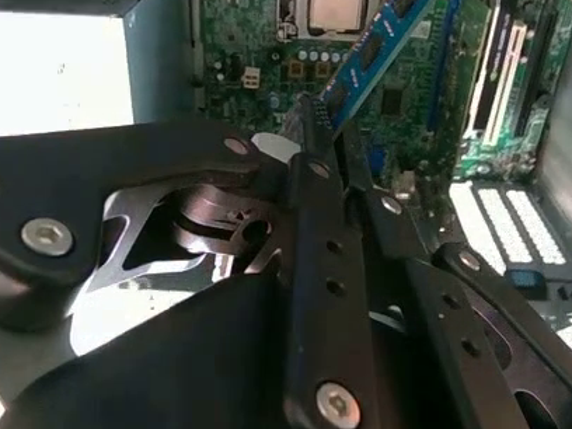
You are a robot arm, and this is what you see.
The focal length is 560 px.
the point at [295, 251] distance from lens - 92 millimeters
the point at [142, 163] camera range - 97 millimeters
relative depth the point at [348, 213] wrt the point at [397, 370] - 40 millimeters
the point at [295, 87] depth from viewpoint - 383 millimeters
viewer distance to the point at [398, 332] - 96 millimeters
sensor-to-point at [452, 318] distance - 92 millimeters
3D distance between the point at [398, 332] and the point at [397, 370] - 10 millimeters
